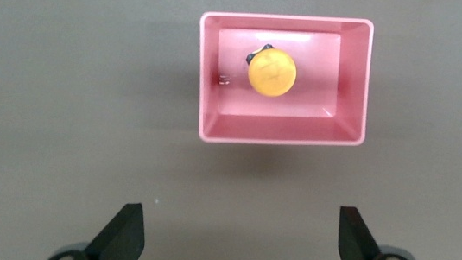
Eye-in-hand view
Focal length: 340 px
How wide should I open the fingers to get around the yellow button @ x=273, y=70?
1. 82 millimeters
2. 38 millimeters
2
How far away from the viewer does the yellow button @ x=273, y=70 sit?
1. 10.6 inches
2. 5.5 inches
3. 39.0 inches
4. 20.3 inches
1
